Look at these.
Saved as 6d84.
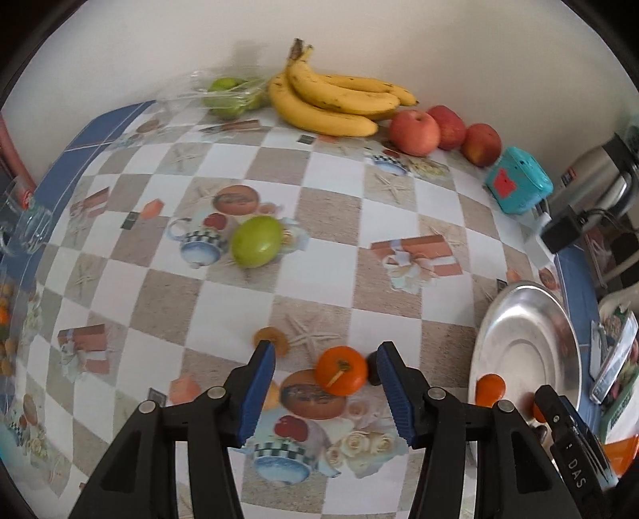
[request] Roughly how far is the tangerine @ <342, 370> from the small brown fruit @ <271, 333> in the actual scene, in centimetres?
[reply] Roughly 5.6 cm
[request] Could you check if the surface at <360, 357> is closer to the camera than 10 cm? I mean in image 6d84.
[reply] No
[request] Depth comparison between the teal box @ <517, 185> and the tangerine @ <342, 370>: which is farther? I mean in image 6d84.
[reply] The teal box
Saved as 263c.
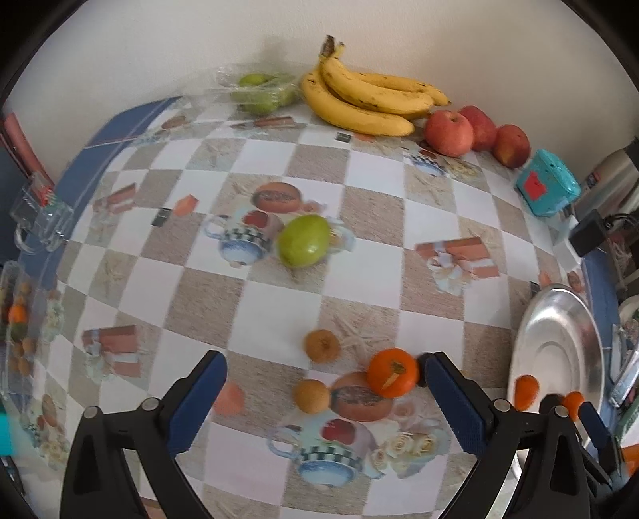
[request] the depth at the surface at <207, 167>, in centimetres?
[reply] Roughly 25.0 cm
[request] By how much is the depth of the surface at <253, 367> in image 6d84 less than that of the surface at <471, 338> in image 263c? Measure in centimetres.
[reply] 10.0 cm
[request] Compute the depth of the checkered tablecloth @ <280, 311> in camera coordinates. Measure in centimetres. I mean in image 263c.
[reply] Roughly 19.4 cm
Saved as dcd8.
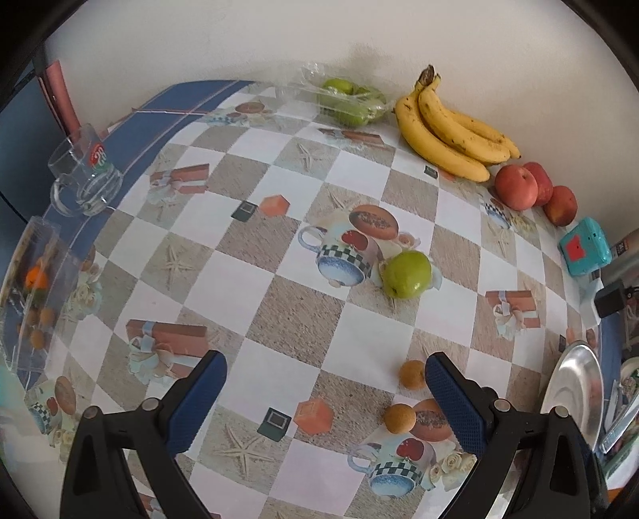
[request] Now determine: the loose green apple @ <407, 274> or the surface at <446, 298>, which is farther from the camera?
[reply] The surface at <446, 298>
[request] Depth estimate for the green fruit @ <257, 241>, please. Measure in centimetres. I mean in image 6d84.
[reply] Roughly 18.5 cm
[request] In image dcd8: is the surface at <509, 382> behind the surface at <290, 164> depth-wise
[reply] No
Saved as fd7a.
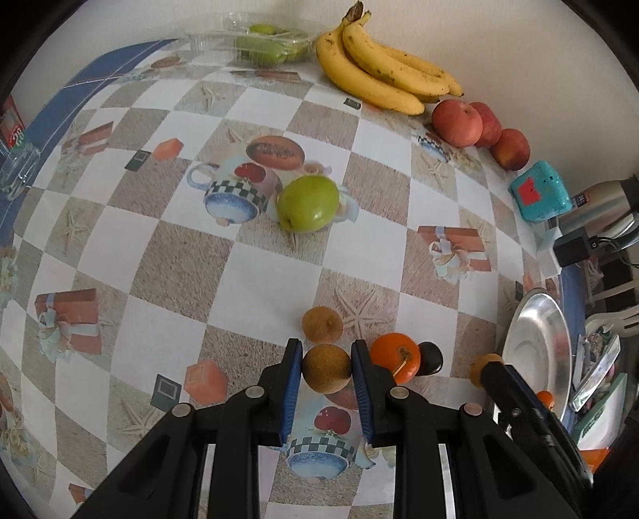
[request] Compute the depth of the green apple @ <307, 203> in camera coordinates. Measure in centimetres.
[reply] Roughly 15.2 cm
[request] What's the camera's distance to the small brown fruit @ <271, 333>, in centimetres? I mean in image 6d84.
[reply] Roughly 16.9 cm
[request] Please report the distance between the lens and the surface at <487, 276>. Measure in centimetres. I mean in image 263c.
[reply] Roughly 21.5 cm
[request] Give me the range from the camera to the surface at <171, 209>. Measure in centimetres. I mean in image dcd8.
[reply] Roughly 23.1 cm
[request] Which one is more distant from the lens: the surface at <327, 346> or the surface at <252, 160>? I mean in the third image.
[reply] The surface at <252, 160>
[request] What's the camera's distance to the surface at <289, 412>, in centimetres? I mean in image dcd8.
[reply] Roughly 17.0 cm
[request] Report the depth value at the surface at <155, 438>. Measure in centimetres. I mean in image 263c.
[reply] Roughly 4.6 cm
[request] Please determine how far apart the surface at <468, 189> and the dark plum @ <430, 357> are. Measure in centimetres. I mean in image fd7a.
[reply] Roughly 21.7 cm
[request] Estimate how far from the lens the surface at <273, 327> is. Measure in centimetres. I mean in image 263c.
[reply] Roughly 18.9 cm
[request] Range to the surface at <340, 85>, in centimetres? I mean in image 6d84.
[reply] Roughly 26.7 cm
